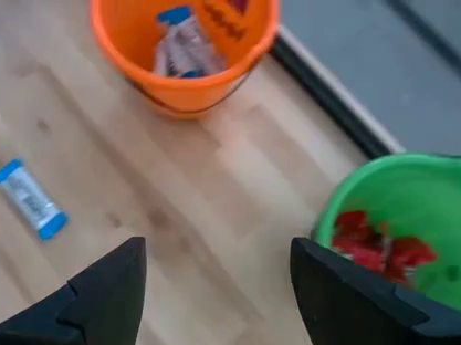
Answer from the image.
Prompt: what's the side-to-side gap from the fingers to the green pail seen at x=427, y=239
[cm] Count right as positive.
Response: +21.7

Prompt: How far forward along the approach axis does the green pail seen at x=427, y=239 sit relative to the gripper's fingertips? [cm]
Response: 21.8

